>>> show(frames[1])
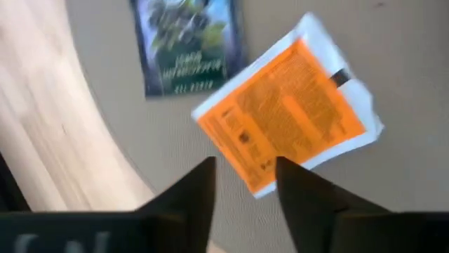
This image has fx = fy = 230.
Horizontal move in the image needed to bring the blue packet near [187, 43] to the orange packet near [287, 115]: right.
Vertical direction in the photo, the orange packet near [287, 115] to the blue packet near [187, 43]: up.
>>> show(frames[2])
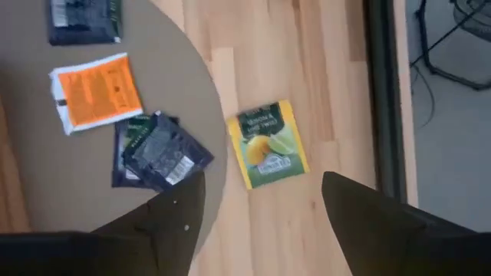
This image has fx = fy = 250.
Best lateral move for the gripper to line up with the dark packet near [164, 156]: left.
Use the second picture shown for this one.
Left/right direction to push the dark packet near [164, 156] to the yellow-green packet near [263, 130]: right.
